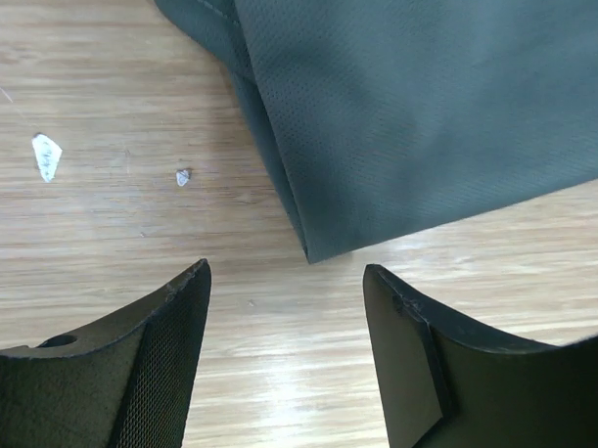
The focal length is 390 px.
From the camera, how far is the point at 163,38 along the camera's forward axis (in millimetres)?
126

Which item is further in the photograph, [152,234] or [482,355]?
[152,234]

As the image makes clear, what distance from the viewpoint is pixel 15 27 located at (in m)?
0.12

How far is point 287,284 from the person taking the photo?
0.540 ft

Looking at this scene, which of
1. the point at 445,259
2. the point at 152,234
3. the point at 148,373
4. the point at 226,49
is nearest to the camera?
the point at 148,373

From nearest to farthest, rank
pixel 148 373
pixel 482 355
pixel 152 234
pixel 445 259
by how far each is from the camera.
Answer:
pixel 482 355, pixel 148 373, pixel 152 234, pixel 445 259

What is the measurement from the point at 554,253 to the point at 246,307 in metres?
0.14

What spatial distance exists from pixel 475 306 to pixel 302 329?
3.27 inches

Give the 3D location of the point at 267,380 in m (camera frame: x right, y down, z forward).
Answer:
(-0.015, 0.074, 0.182)

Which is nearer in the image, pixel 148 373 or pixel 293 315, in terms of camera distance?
pixel 148 373

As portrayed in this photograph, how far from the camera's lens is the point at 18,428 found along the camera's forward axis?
0.05 m

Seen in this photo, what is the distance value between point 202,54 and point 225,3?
0.068ft

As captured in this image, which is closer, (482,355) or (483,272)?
(482,355)

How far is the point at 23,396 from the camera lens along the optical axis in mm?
49

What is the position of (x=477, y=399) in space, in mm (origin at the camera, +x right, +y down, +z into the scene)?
(29, 28, 62)

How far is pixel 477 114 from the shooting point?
12.8 centimetres

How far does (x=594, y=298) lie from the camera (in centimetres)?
19.0

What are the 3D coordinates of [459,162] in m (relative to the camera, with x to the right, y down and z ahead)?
(0.056, -0.021, 0.133)

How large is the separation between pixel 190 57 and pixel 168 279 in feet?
0.28

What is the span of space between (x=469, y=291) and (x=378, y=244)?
0.176ft

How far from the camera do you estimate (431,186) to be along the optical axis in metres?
0.14

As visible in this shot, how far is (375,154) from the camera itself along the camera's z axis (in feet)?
0.43

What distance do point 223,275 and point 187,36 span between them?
90 mm
